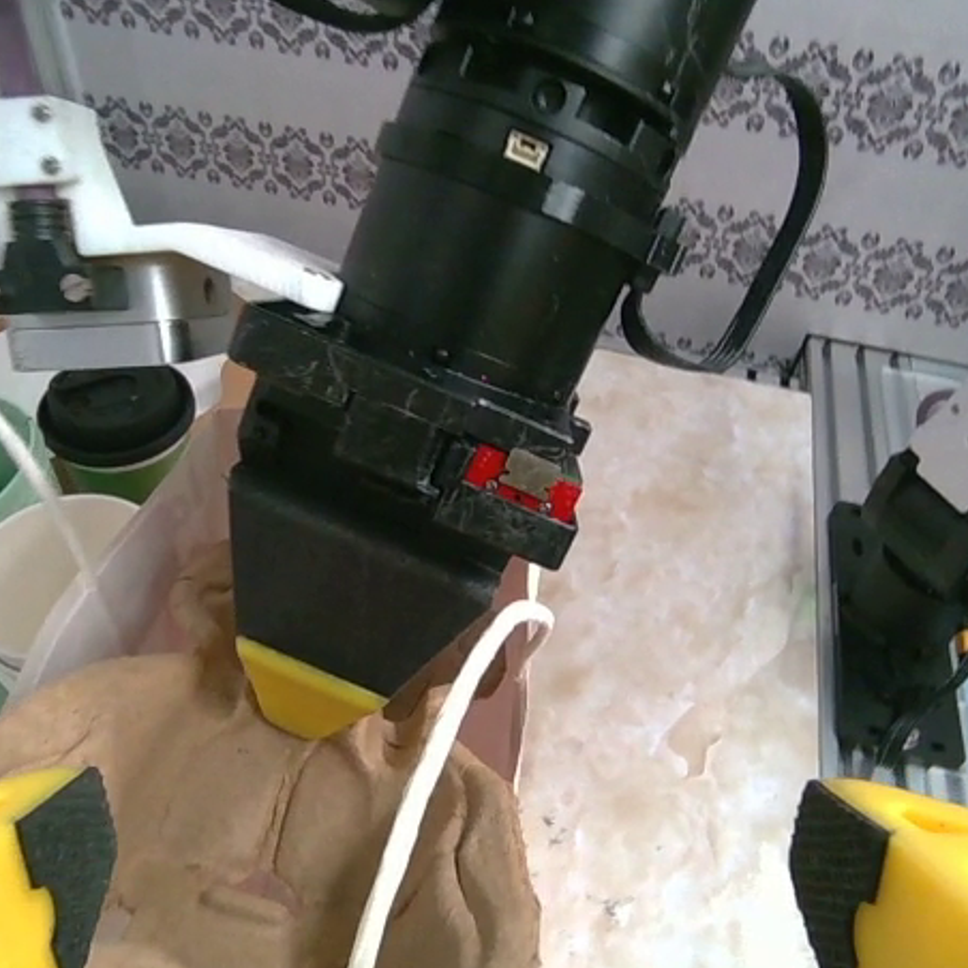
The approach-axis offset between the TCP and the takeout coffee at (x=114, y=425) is 37 cm.
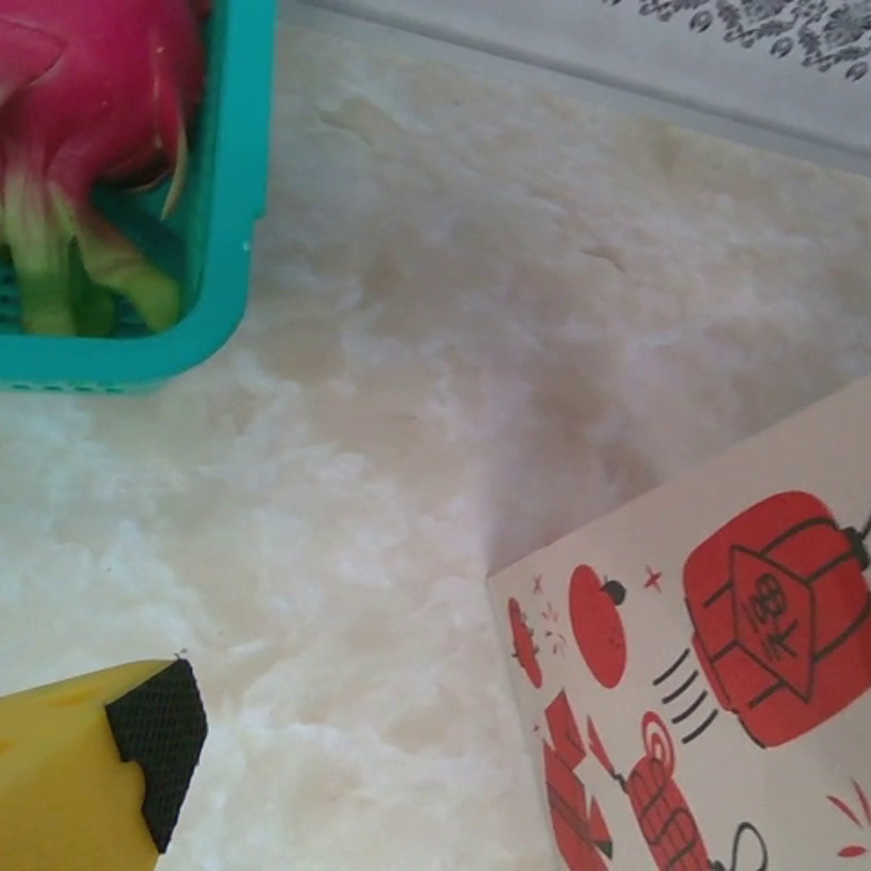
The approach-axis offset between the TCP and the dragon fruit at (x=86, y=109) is 22 cm.
